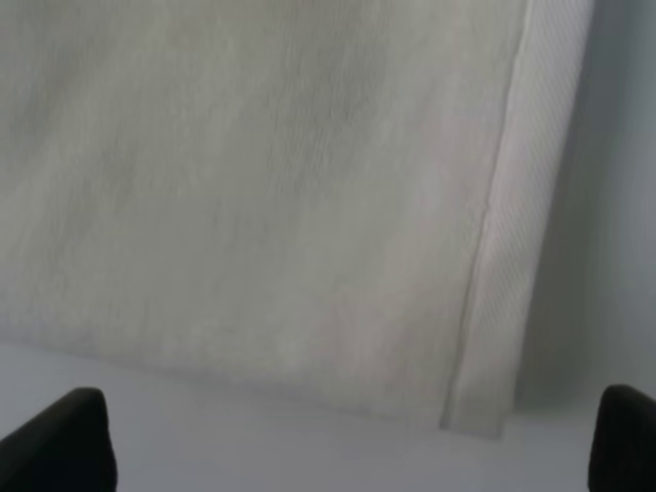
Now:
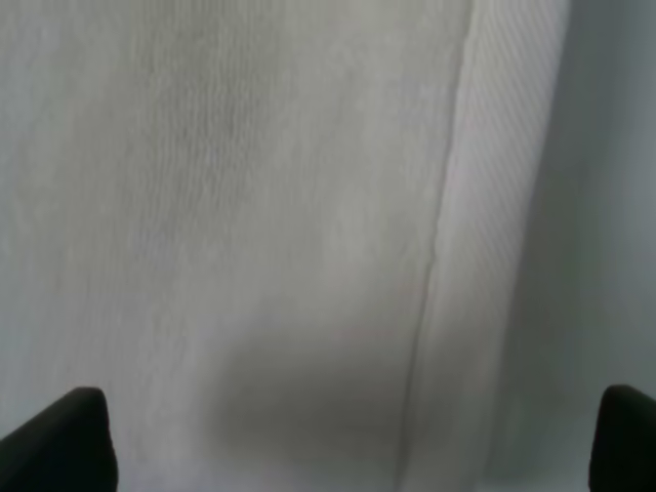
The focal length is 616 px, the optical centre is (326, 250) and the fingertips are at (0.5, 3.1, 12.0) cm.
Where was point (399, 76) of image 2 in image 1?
[468, 81]
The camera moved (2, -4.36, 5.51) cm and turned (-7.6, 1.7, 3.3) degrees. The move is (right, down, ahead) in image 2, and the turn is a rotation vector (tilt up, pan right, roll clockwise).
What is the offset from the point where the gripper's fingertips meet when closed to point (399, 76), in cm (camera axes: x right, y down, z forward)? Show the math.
Same point in image 1: (468, 81)
Lens distortion: small
With the camera's turn undone = (468, 81) rotated by (7.6, -1.7, -3.3) degrees = (442, -17)
Shift in y = -17 − 76 = -93 px
Pixels from centre = -17 − 250 = -267 px
Depth = (focal length × move down − pixels from centre × move ahead) / shift = (616 × (-4.36) − (-267) × 5.51) / (-93) = (-2685.76 − (-1471.17)) / (-93) = -1214.59 / (-93) = 13.1 cm
Right of the camera = (x − centre x) × depth / focal length = (399 − 326) × 13.1 / 616 = 1.6 cm
Down from the camera = (y − centre y) × depth / focal length = (76 − 250) × 13.1 / 616 = -3.7 cm
From the fingertips = (right, down, depth) − fingertips = (1.6, -3.7, 13.1) − (0.5, 3.1, 12.0) = (1.1, -6.8, 1.1) cm
Would closing now pinch that exact spot? no
